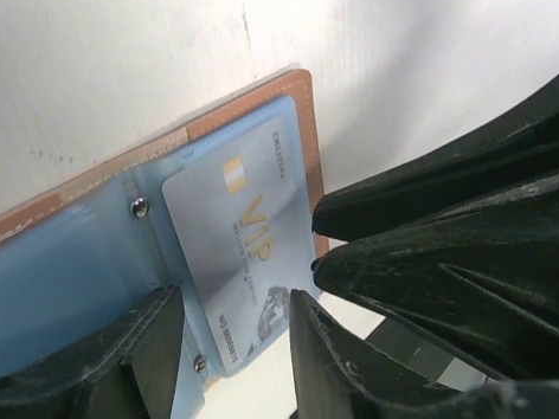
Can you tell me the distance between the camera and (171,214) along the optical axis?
139 mm

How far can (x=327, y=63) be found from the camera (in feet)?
0.617

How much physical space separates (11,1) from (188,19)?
0.049 metres

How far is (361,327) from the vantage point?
0.898ft

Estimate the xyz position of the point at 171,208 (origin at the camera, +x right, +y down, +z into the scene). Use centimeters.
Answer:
(-3.3, 0.0, 13.8)

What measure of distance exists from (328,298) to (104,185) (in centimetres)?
14.2

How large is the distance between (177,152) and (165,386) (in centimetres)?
6.9

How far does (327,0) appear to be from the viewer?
0.586ft

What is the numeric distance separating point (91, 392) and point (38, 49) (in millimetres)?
84

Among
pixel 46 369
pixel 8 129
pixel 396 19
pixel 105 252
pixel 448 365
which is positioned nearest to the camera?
pixel 46 369

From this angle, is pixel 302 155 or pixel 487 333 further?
pixel 302 155

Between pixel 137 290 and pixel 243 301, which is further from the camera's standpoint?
pixel 243 301

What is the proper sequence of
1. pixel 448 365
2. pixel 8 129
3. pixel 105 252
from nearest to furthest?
pixel 8 129, pixel 105 252, pixel 448 365

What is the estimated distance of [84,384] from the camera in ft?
0.224

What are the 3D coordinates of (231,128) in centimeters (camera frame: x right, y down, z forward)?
(-1.6, -2.6, 15.2)

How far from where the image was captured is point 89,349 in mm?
86

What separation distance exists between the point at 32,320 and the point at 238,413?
120 mm

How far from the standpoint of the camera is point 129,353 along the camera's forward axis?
0.279 feet

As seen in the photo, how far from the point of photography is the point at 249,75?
0.525ft

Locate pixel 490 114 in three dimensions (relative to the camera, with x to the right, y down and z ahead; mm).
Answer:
(142, -64, 326)

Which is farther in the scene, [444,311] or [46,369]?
[444,311]

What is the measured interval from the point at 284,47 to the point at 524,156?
87 mm

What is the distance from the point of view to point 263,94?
6.49 inches
